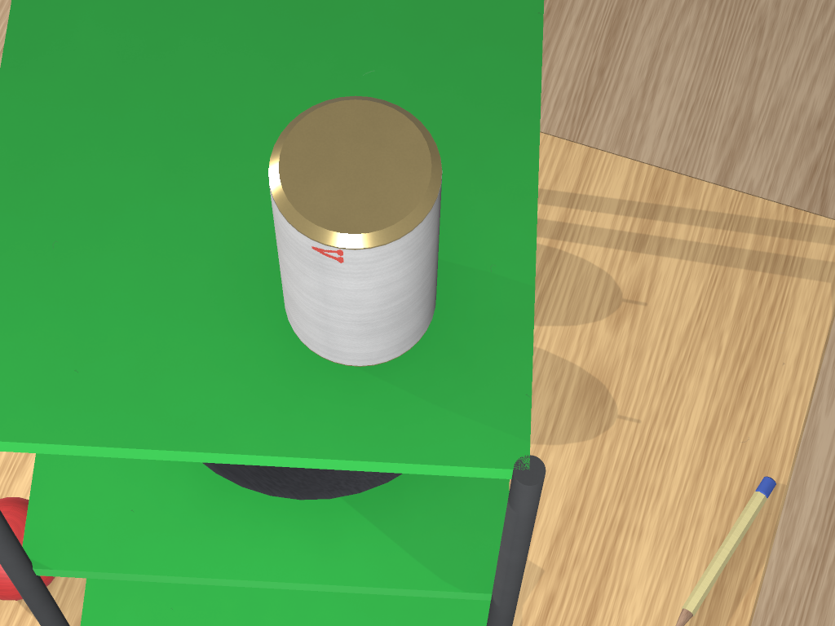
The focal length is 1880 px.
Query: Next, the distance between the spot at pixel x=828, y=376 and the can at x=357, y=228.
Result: About 5.6 ft
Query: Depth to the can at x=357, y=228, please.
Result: About 2.3 ft
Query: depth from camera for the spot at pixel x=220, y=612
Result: About 3.8 ft
